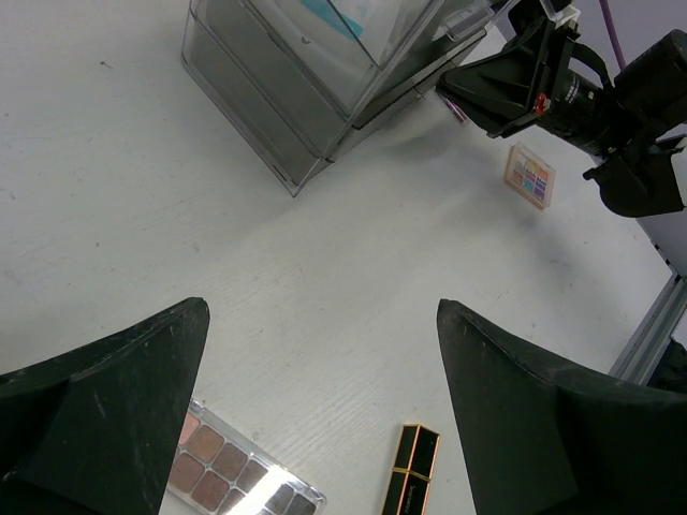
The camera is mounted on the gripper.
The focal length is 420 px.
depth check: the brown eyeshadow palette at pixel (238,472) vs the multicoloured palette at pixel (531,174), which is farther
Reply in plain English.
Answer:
Looks like the multicoloured palette.
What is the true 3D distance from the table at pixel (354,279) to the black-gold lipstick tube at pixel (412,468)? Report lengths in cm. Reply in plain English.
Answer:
Looks like 16.4 centimetres.
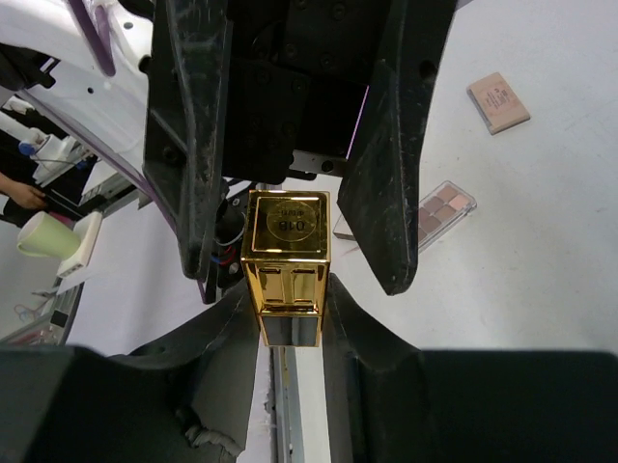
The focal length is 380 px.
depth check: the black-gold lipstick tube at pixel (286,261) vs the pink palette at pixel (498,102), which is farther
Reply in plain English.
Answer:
Looks like the pink palette.
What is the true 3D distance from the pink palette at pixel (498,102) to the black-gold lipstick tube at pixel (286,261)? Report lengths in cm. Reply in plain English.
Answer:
Looks like 48.8 centimetres.
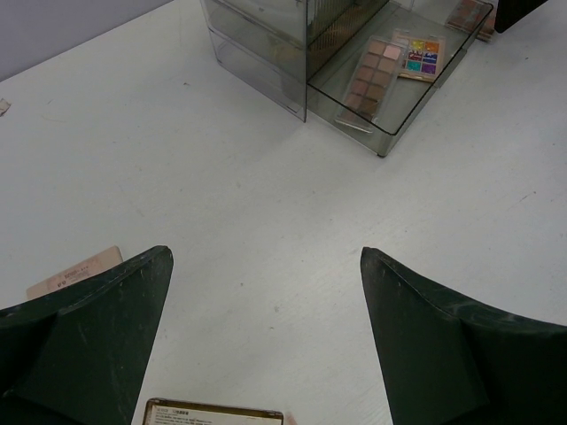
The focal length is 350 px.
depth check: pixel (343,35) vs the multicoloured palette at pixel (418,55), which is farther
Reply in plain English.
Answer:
Looks like the multicoloured palette at pixel (418,55).
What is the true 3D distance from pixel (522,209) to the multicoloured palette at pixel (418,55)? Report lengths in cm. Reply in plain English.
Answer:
Looks like 23.5 centimetres.
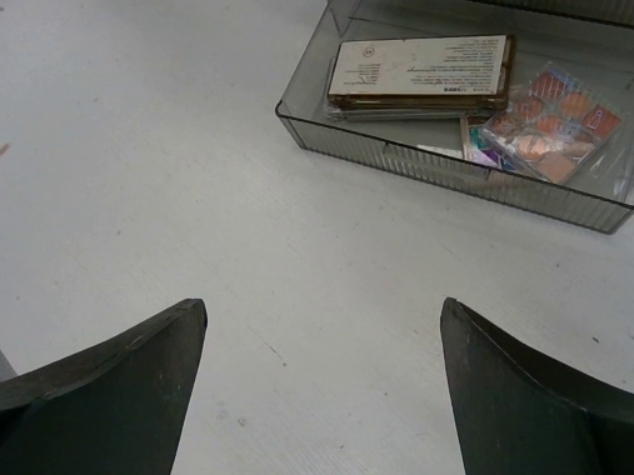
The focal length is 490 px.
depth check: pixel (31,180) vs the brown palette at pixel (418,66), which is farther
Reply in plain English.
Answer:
Looks like pixel (31,180).
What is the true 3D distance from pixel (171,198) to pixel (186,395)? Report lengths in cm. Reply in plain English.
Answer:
Looks like 29.8 centimetres.
